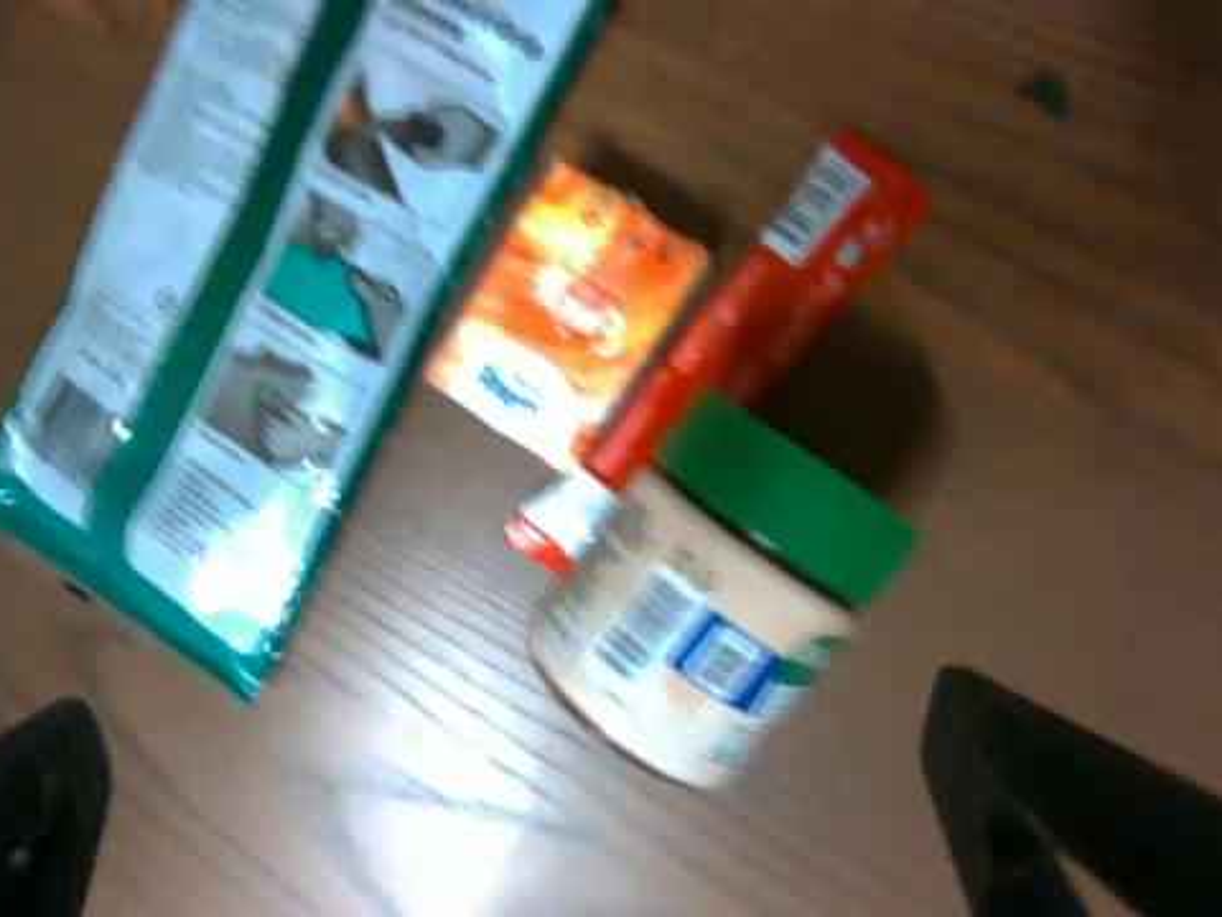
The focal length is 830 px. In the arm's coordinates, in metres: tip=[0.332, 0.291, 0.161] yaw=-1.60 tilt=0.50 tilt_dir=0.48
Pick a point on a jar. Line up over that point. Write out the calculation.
Jar: at (693, 627)
Spot straight below the gripper: (611, 601)
Gap right in the picture ≈ 0.019 m
Gap up in the picture ≈ -0.004 m
Picture right, in the arm's axes = (cos(yaw), sin(yaw)) = (cos(-1.60), sin(-1.60)) = (-0.029, -1.000)
Picture up, in the arm's axes = (-sin(yaw), cos(yaw)) = (1.000, -0.029)
Move = gap right · picture right + gap up · picture up = 0.019 · (-0.029, -1.000) + (-0.004) · (1.000, -0.029) = (-0.005, -0.019) m
New position = tip + move = (0.332, 0.291) + (-0.005, -0.019) = (0.327, 0.272) m
Distance to move = √((-0.005)² + (-0.019)²) = 0.01965 m
Lined up to begin with (within 0.02 m)? 0.01965 < 0.02, so yes
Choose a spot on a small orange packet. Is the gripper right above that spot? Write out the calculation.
Small orange packet: at (581, 296)
Spot straight below the gripper: (611, 601)
Gap right in the picture ≈ -0.013 m
Gap up in the picture ≈ 0.079 m
Picture right, in the arm's axes = (cos(yaw), sin(yaw)) = (cos(-1.60), sin(-1.60)) = (-0.029, -1.000)
Picture up, in the arm's axes = (-sin(yaw), cos(yaw)) = (1.000, -0.029)
Move = gap right · picture right + gap up · picture up = -0.013 · (-0.029, -1.000) + 0.079 · (1.000, -0.029) = (0.079, 0.011) m
New position = tip + move = (0.332, 0.291) + (0.079, 0.011) = (0.411, 0.302) m
Distance to move = √(0.079² + 0.011²) = 0.080 m
Lined up (within 0.02 m)? 0.080 ≥ 0.02, so no
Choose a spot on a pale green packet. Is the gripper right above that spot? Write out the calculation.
Pale green packet: at (342, 118)
Spot straight below the gripper: (611, 601)
Gap right in the picture ≈ -0.090 m
Gap up in the picture ≈ 0.139 m
Picture right, in the arm's axes = (cos(yaw), sin(yaw)) = (cos(-1.60), sin(-1.60)) = (-0.029, -1.000)
Picture up, in the arm's axes = (-sin(yaw), cos(yaw)) = (1.000, -0.029)
Move = gap right · picture right + gap up · picture up = -0.090 · (-0.029, -1.000) + 0.139 · (1.000, -0.029) = (0.142, 0.086) m
New position = tip + move = (0.332, 0.291) + (0.142, 0.086) = (0.474, 0.377) m
Distance to move = √(0.142² + 0.086²) = 0.166 m
Lined up (within 0.02 m)? 0.166 ≥ 0.02, so no
